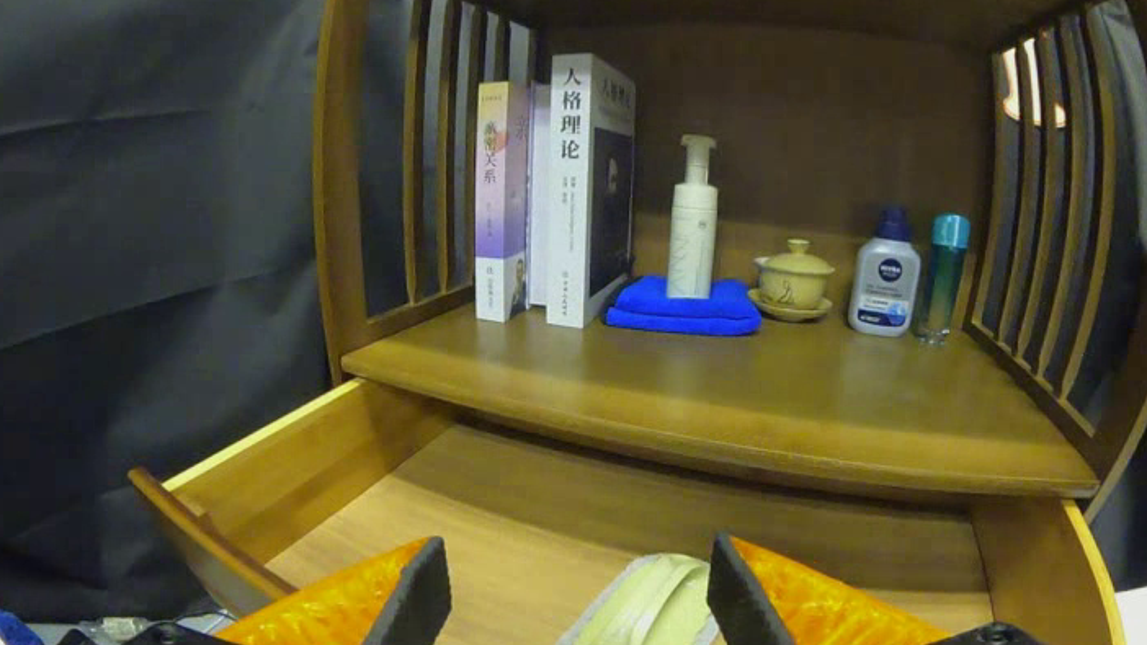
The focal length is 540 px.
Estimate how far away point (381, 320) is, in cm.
42.1
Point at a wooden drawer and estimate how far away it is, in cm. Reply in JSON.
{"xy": [378, 467], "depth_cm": 40.6}
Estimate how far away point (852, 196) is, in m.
0.520
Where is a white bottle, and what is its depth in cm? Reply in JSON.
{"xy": [690, 252], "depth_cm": 50.4}
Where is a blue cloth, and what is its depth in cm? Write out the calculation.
Position in the image: (690, 317)
Endpoints: (614, 303), (756, 309)
Apparent span = √((756 - 614)² + (309 - 303)²) = 142 px
True span ≈ 12.6 cm
Distance from the camera = focal length × true span / apparent span = 540 × 12.6 / 142 = 47.9 cm
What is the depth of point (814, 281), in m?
0.477
